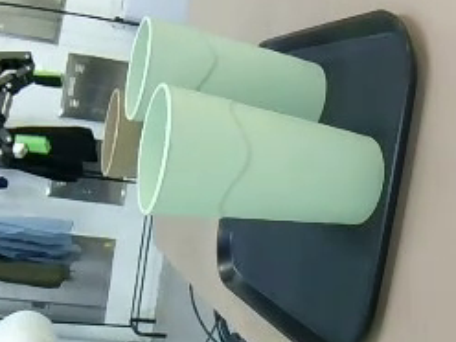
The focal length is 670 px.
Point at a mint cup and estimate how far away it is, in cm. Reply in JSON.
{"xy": [175, 56], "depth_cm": 48.9}
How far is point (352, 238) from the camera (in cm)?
48.7
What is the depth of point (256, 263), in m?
0.661
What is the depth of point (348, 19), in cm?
49.8
